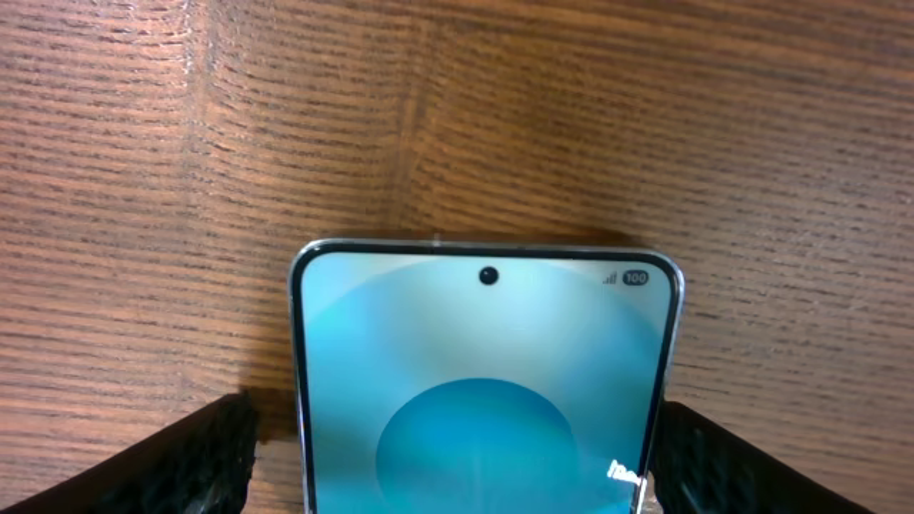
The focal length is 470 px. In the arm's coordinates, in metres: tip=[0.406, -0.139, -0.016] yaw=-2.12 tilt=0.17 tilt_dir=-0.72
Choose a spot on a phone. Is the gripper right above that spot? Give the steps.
Phone: at (483, 349)
Going straight down, the gripper lands at: (453, 422)
Error right in the image ~ 0.005 m
Error up in the image ~ 0.020 m
Image right, in the arm's axes = (cos(yaw), sin(yaw)) = (cos(-2.12), sin(-2.12)) = (-0.522, -0.853)
Image up, in the arm's axes = (-sin(yaw), cos(yaw)) = (0.853, -0.522)
Move = error right * image right + error up * image up = 0.005 * (-0.522, -0.853) + 0.020 * (0.853, -0.522) = (0.014, -0.015) m
Goal = tip + move = (0.406, -0.139) + (0.014, -0.015) = (0.420, -0.154) m
Length of the move = sqrt(0.014**2 + (-0.015)**2) = 0.021 m
Lined up (within 0.02 m)? 0.021 >= 0.02, so no
